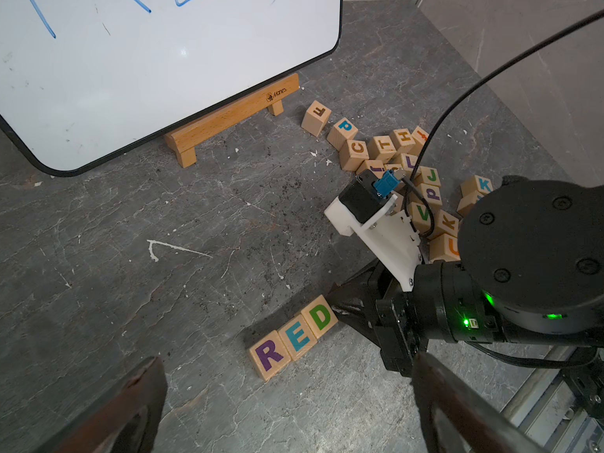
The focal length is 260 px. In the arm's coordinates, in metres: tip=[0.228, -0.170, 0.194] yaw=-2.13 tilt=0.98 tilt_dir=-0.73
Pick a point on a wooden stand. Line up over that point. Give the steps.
Wooden stand: at (204, 128)
Where the gripper would land: (243, 375)
Offset right in the picture ≈ -0.066 m
Offset up in the picture ≈ 0.226 m
Picture right, in the arm's axes = (cos(yaw), sin(yaw)) = (cos(-2.13), sin(-2.13)) = (-0.531, -0.848)
Picture up, in the arm's axes = (-sin(yaw), cos(yaw)) = (0.848, -0.531)
Move = offset right × picture right + offset up × picture up = -0.066 × (-0.531, -0.848) + 0.226 × (0.848, -0.531) = (0.227, -0.064) m
Goal = tip + move = (0.228, -0.170) + (0.227, -0.064) = (0.455, -0.234) m
Length of the move = √(0.227² + (-0.064)²) = 0.236 m
Lined up to begin with (within 0.02 m)? 0.236 ≥ 0.02, so no
